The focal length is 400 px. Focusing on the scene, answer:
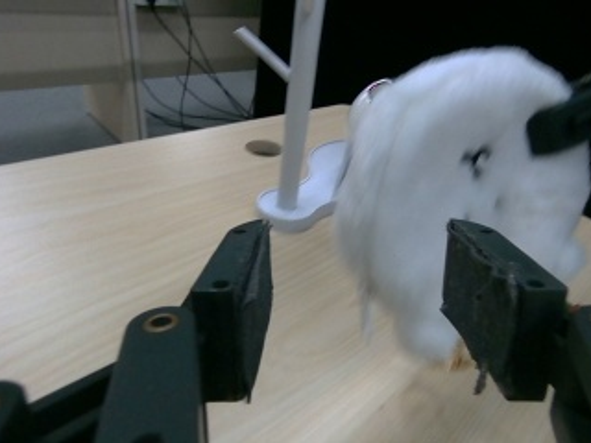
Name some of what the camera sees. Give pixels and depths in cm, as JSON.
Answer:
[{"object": "plush", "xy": [466, 174], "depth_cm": 18.3}]

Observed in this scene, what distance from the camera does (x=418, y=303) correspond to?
0.167 m

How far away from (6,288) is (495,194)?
32.2cm

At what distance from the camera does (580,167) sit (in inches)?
7.45

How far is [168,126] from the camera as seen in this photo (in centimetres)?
202.9

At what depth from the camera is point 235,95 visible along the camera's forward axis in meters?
2.225

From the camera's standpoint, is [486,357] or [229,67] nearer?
[486,357]

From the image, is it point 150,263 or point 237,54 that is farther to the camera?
point 237,54

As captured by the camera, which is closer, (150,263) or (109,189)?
(150,263)

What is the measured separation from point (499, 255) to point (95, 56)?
1.716m

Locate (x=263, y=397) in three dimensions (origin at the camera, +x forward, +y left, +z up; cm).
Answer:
(24.4, 1.9, -10.7)

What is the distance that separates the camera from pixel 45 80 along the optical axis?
1443mm

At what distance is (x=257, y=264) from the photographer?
0.290ft

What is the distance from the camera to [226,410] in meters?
0.236

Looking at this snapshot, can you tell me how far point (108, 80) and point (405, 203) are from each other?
1685 mm

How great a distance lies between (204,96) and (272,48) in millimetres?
894

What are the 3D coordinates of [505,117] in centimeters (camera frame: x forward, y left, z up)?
(18.1, -9.9, 4.9)

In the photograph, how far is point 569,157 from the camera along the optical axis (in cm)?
18.8
